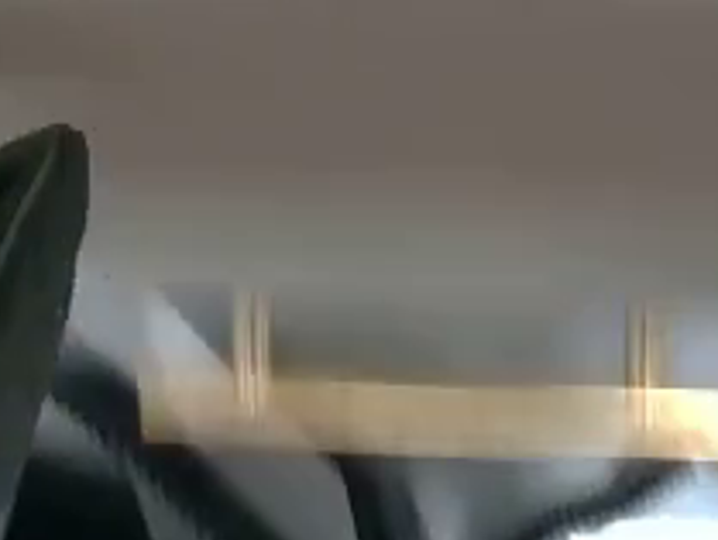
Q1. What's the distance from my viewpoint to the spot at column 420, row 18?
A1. About 35.2 cm.

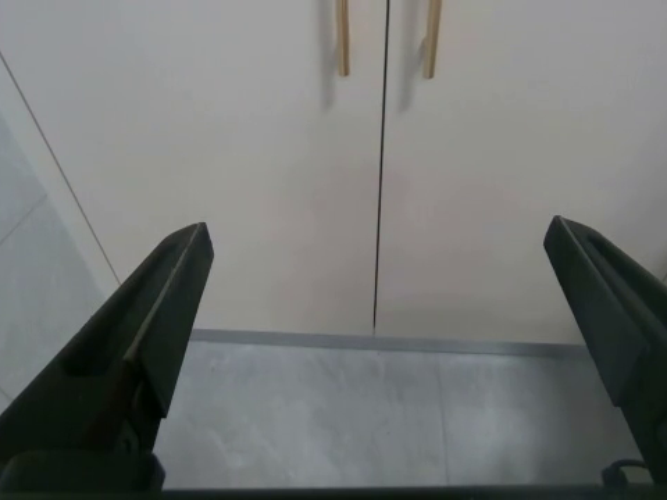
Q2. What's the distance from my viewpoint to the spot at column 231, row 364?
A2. About 90.5 cm.

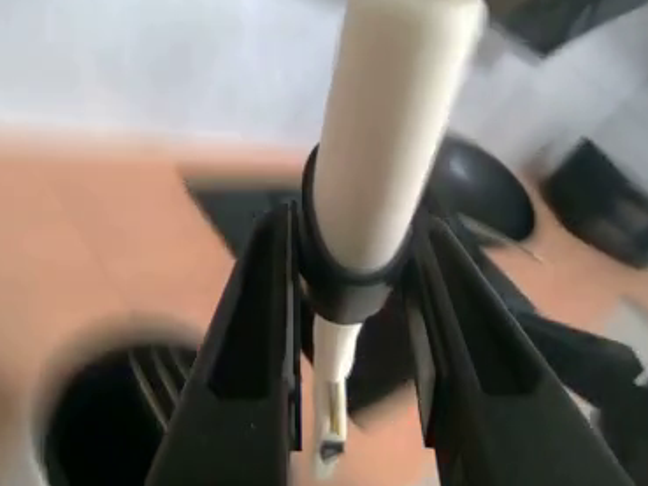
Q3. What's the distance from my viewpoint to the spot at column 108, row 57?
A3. About 66.1 cm.

